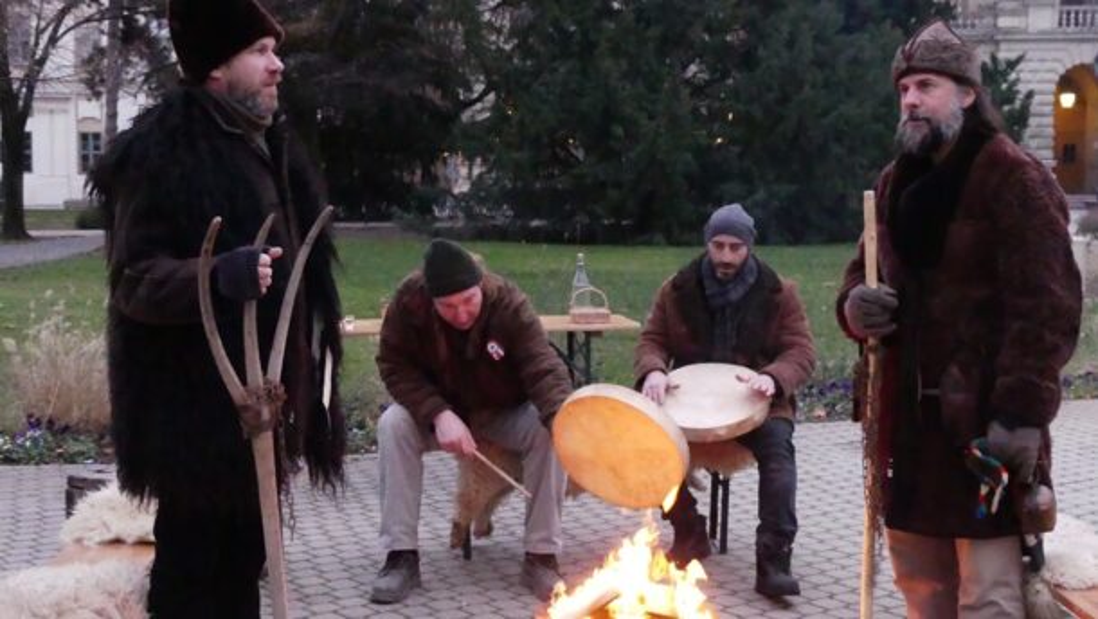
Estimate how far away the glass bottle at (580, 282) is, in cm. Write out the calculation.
Opposite edges: (583, 252), (579, 305)
True size: about 32.4 cm
Size in pixels = sqrt((583 - 579)^2 + (305 - 252)^2) = 53 px
Focal length: about 1440 px
Distance from the camera = focal length * true size / size in pixels = 1440 * 32.4 / 53 = 880.3 cm
